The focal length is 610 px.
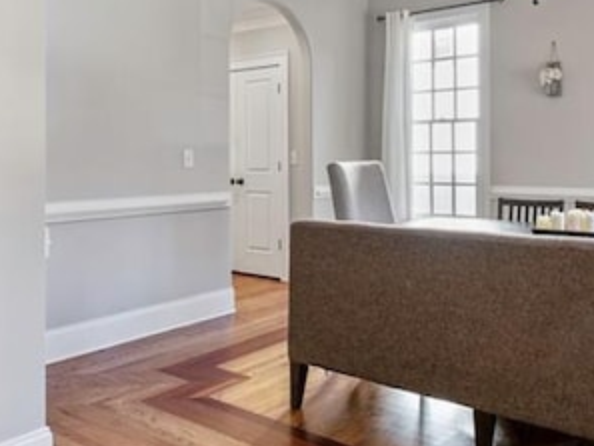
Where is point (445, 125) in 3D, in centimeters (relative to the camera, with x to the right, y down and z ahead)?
(131, -86, 517)

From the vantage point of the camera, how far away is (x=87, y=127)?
362 centimetres

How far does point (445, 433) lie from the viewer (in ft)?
8.24

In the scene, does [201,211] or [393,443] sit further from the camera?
[201,211]

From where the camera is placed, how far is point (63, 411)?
292 cm

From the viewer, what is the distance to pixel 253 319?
14.3 feet

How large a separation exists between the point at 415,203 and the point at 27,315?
147 inches

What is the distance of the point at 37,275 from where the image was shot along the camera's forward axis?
2.25 meters

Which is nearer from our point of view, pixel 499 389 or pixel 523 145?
pixel 499 389

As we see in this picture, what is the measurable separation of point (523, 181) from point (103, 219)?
10.1 feet

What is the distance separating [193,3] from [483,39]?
92.6 inches

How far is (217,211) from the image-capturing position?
4404mm

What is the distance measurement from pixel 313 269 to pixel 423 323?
0.57 meters

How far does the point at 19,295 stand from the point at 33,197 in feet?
1.07

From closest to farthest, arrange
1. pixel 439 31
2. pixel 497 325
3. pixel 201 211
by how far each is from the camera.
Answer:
pixel 497 325 < pixel 201 211 < pixel 439 31

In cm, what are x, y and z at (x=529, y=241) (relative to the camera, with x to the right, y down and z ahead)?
(76, 6, 192)

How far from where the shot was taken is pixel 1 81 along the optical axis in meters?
2.08

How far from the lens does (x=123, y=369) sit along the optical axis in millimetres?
3447

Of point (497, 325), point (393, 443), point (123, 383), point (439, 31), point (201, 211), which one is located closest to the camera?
point (497, 325)

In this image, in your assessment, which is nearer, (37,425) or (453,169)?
(37,425)

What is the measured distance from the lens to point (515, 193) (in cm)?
470

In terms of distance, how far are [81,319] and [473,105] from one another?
3.34m

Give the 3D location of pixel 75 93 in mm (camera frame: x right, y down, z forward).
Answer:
(-1229, -747, 3540)
